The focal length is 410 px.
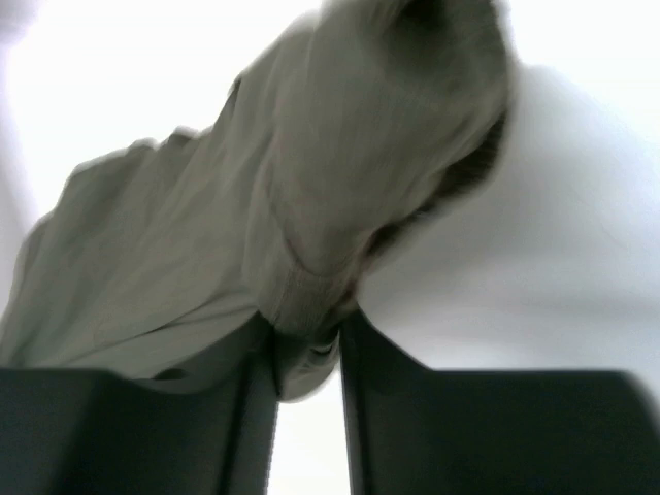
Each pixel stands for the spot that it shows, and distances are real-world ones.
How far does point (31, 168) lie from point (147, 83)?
0.355m

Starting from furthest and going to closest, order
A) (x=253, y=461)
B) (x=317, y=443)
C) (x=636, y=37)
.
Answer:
(x=317, y=443) > (x=636, y=37) > (x=253, y=461)

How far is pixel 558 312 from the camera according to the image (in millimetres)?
262

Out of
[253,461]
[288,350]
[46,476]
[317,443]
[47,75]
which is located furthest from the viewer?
[47,75]

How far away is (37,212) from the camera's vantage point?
0.671 m

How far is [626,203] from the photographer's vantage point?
0.228 metres

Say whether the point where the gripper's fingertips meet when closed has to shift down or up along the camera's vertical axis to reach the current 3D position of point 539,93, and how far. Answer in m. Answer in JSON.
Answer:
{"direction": "up", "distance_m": 0.113}

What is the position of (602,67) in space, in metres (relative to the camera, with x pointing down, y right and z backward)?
(-0.103, 0.150, -0.220)

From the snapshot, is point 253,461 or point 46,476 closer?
point 46,476

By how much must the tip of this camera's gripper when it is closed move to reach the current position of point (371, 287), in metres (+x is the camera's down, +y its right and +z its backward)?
(0.011, 0.041, -0.186)

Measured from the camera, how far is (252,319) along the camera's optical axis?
112 mm

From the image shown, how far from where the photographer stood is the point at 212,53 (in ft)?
1.230

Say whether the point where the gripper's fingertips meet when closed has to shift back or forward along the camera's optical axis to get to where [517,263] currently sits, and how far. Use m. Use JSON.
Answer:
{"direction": "forward", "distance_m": 0.119}

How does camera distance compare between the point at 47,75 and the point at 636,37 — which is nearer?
the point at 636,37

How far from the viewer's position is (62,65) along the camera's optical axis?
0.523 meters

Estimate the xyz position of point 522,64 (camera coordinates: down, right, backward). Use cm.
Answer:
(-11.4, 11.5, -24.0)

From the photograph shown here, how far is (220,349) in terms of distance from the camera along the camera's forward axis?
0.295ft

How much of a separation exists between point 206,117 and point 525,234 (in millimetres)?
310

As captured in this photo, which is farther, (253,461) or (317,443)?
(317,443)

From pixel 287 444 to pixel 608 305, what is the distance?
1.133 feet

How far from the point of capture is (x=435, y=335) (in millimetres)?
314

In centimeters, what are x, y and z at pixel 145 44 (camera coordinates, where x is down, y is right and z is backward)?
(-22.1, -19.5, -42.3)

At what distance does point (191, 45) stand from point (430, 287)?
1.049ft

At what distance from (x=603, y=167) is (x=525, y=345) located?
0.125m

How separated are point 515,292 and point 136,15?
17.88 inches

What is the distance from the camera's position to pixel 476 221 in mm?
276

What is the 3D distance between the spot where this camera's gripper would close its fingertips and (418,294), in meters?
0.181
